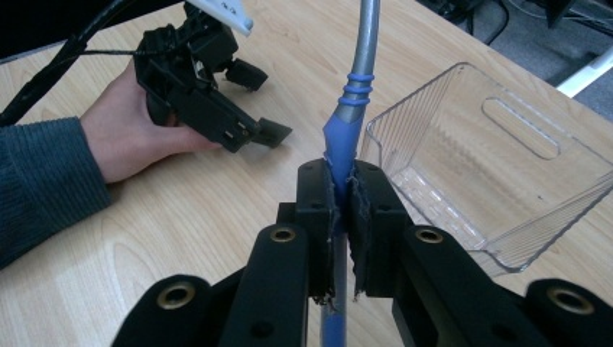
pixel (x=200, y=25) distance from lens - 219 mm.
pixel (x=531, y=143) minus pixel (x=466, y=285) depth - 140 mm.
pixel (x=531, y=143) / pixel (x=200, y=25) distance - 233 mm.
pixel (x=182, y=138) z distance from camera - 254 mm.
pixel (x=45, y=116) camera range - 321 mm.
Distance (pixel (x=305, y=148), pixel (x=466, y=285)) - 260 mm.
